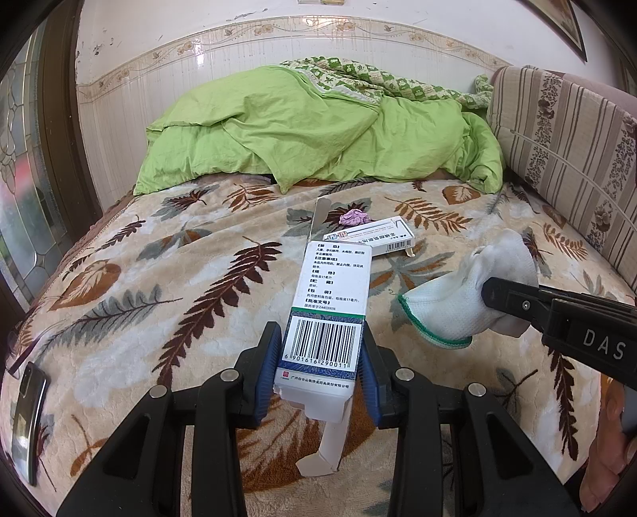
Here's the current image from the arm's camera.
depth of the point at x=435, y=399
It's roughly 0.062 meters from the lens.

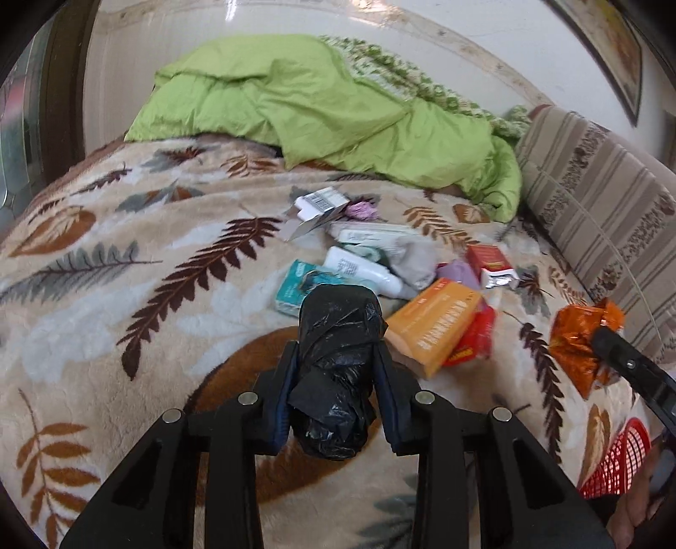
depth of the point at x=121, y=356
It's roughly 0.128 meters from the lens.

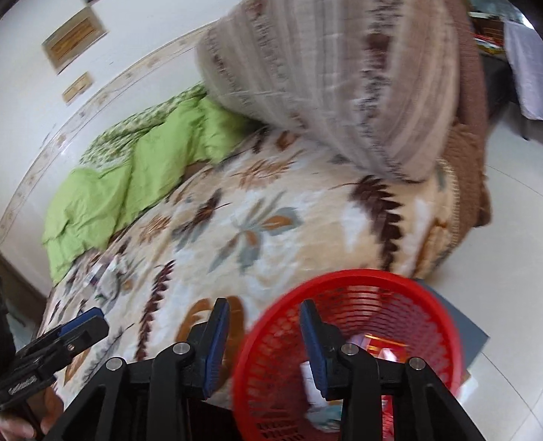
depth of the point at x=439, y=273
It's roughly 0.541 meters from the lens.

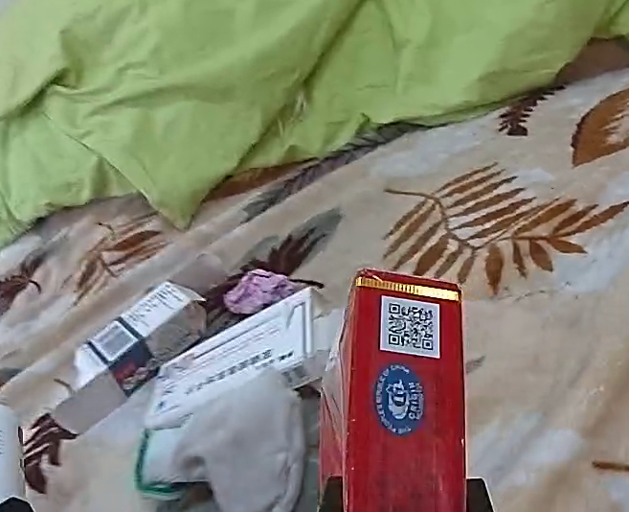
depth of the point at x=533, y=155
It's roughly 0.413 meters from the lens.

